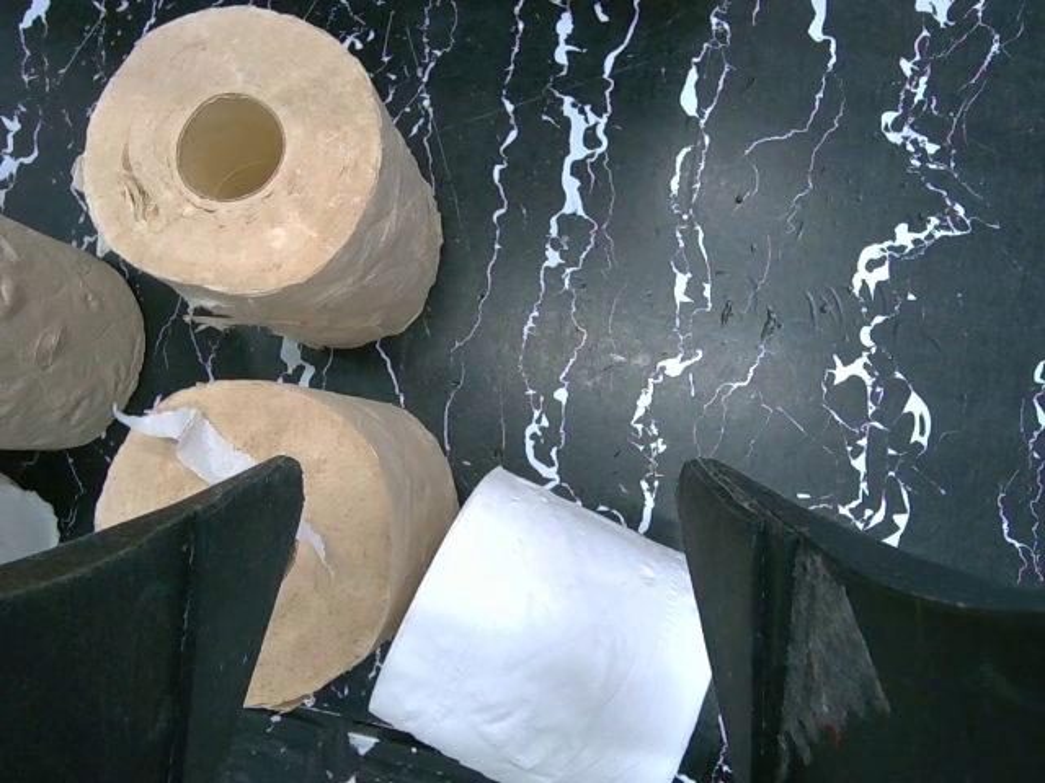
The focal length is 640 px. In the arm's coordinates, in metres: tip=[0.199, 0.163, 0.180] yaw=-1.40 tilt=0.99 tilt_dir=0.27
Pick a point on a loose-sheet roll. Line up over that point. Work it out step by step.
Loose-sheet roll: pixel (546, 661)
Where the gripper would land: (548, 465)
Offset right in the picture ≈ 0.007 m
Offset up in the picture ≈ -0.063 m
Picture right, in the arm's axes = (cos(yaw), sin(yaw)) = (cos(-1.40), sin(-1.40)) = (0.170, -0.985)
Picture up, in the arm's axes = (-sin(yaw), cos(yaw)) = (0.985, 0.170)
Move = offset right · picture right + offset up · picture up = 0.007 · (0.170, -0.985) + (-0.063) · (0.985, 0.170) = (-0.061, -0.018) m
Target = tip + move = (0.199, 0.163) + (-0.061, -0.018) = (0.138, 0.145) m
Distance to move = √((-0.061)² + (-0.018)²) = 0.064 m
Lined up to begin with (within 0.02 m)? 0.064 ≥ 0.02, so no
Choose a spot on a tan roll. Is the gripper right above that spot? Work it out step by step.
Tan roll: pixel (71, 317)
Where the gripper would land: (548, 465)
Offset right in the picture ≈ -0.210 m
Offset up in the picture ≈ 0.066 m
Picture right, in the arm's axes = (cos(yaw), sin(yaw)) = (cos(-1.40), sin(-1.40)) = (0.170, -0.985)
Picture up, in the arm's axes = (-sin(yaw), cos(yaw)) = (0.985, 0.170)
Move = offset right · picture right + offset up · picture up = -0.210 · (0.170, -0.985) + 0.066 · (0.985, 0.170) = (0.029, 0.218) m
Target = tip + move = (0.199, 0.163) + (0.029, 0.218) = (0.228, 0.381) m
Distance to move = √(0.029² + 0.218²) = 0.220 m
Lined up (within 0.02 m)? 0.220 ≥ 0.02, so no
